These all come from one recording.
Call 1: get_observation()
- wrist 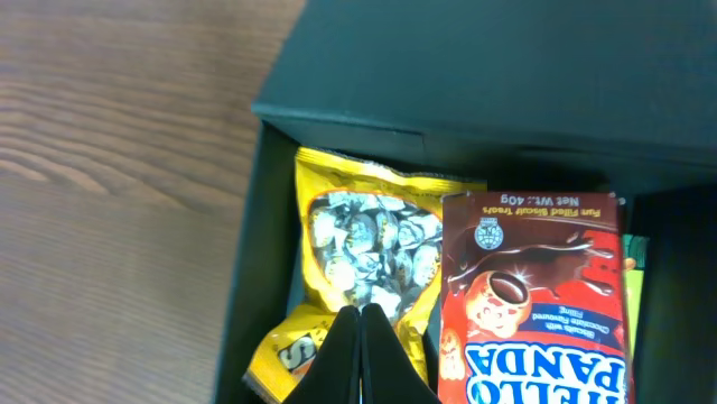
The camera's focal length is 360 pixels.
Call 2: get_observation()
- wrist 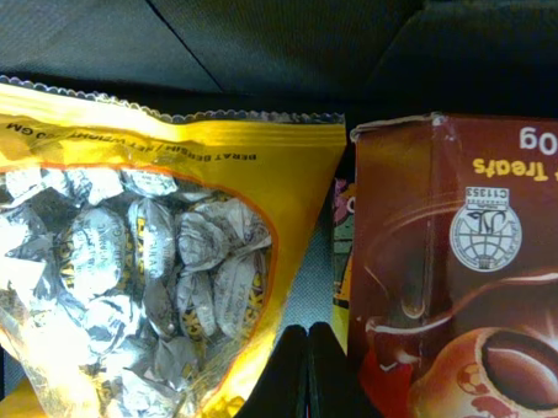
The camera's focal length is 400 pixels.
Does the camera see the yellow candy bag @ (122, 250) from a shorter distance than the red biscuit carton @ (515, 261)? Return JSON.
{"result": false}
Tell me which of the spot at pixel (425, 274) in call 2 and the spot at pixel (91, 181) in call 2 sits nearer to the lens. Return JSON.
{"result": "spot at pixel (425, 274) in call 2"}
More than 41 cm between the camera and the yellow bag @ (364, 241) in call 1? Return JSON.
{"result": false}
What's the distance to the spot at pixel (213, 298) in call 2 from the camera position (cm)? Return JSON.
{"result_cm": 10.6}
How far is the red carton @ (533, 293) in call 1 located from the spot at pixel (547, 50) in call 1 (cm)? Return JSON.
{"result_cm": 11.0}
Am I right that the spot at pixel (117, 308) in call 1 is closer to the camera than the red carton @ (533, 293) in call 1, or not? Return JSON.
{"result": false}
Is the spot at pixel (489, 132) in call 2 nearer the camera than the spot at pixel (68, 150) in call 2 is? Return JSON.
{"result": true}
